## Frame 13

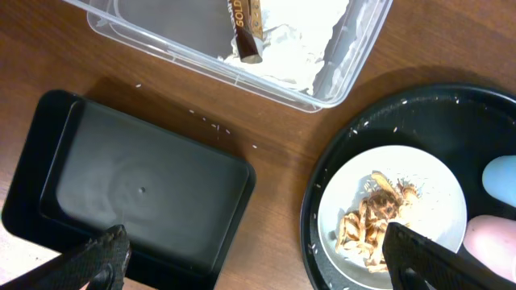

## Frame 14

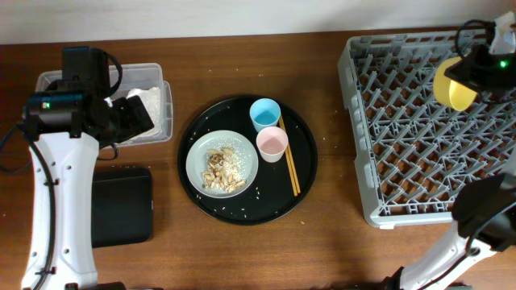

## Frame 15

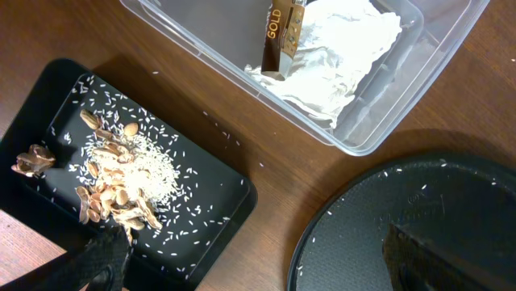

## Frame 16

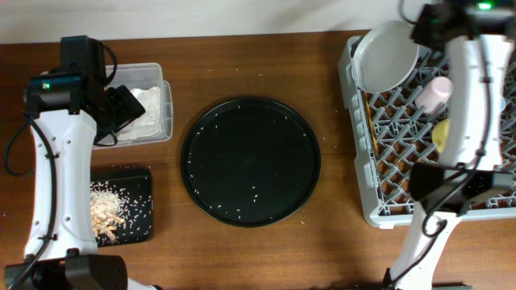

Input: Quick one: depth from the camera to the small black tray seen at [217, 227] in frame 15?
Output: roughly 33.5 centimetres
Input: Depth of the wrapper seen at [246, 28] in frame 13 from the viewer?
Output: roughly 28.9 centimetres
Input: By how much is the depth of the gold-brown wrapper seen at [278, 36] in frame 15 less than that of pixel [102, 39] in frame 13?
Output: 7.4 centimetres
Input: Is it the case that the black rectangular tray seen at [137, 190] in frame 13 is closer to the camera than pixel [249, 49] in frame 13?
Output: no
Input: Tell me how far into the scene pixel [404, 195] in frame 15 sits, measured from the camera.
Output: roughly 33.0 centimetres
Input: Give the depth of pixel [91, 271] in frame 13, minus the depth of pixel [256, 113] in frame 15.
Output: -25.1 centimetres
